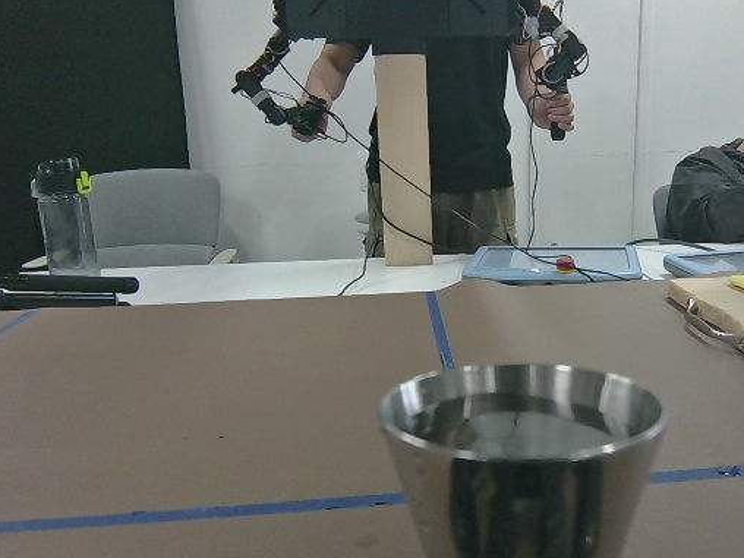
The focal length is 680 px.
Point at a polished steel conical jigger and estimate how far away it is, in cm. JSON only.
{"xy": [523, 460], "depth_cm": 17.4}
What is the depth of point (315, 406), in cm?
45.1
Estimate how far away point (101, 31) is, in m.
2.234
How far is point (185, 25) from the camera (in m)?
2.380
